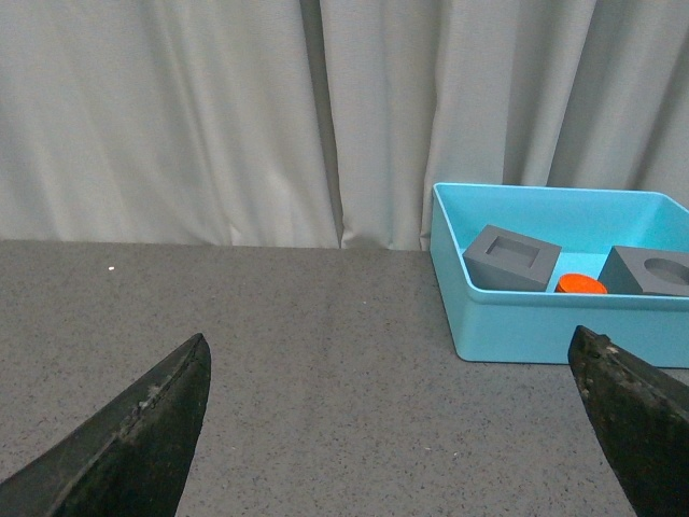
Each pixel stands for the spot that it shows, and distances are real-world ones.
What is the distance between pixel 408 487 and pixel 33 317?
45.5 cm

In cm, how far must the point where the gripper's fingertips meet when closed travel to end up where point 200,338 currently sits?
4.3

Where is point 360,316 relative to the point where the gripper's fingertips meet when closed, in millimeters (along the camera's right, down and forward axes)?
(8, 42, 412)

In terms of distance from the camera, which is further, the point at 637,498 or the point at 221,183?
the point at 221,183

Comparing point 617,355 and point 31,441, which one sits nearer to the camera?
point 617,355

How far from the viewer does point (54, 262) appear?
1.928 feet

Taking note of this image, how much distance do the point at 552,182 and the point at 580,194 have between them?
0.040 metres

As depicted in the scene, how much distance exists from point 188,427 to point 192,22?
0.512 m

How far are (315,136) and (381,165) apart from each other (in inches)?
3.62

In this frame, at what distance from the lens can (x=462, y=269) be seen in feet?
1.409

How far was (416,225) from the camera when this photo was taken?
24.97 inches

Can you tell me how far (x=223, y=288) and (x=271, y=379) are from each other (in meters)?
0.169

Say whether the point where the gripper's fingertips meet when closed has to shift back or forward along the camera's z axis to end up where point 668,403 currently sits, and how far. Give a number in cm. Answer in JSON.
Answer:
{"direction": "back", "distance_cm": 2.9}

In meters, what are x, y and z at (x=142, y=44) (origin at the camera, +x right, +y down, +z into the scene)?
(-0.233, -0.255, 0.491)

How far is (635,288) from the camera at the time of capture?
1.483 ft

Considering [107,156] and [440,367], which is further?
[107,156]

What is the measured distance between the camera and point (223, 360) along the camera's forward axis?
449 mm

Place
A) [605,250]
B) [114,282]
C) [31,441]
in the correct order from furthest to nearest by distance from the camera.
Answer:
[605,250] → [114,282] → [31,441]

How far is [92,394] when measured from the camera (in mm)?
409

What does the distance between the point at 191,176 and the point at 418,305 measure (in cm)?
35.1

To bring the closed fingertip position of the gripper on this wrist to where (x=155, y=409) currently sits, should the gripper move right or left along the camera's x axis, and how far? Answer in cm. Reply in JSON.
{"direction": "left", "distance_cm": 4.3}

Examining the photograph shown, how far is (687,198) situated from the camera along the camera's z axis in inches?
24.10

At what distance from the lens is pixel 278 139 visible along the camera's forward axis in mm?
555

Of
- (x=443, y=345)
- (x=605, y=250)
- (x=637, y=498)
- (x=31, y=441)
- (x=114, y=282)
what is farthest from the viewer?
(x=605, y=250)

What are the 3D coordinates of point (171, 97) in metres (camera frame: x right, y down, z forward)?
(-0.214, -0.208, 0.529)

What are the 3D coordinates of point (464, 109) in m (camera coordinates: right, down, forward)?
(0.146, -0.190, 0.520)

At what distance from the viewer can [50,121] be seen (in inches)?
21.20
